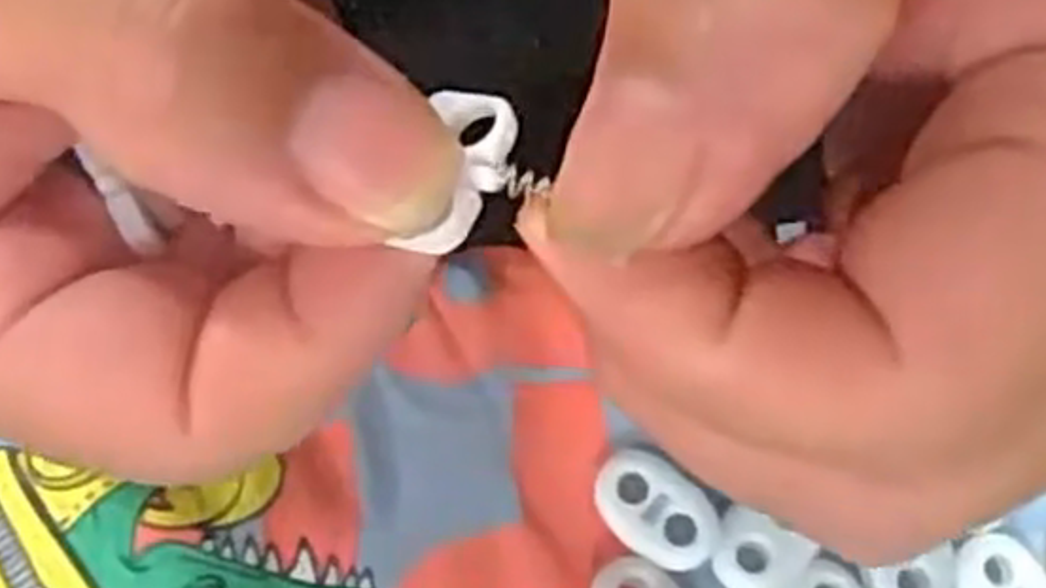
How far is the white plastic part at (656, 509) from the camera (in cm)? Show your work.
Opposite edges: (600, 467), (710, 555)
Actual span ≈ 2.4 cm
Span in pixels = √((710 - 600)² + (555 - 467)²) = 141 px
Focal length ≈ 1320 px
Distance from the camera = focal length · actual span / span in pixels = 1320 · 2.4 / 141 = 22.5 cm
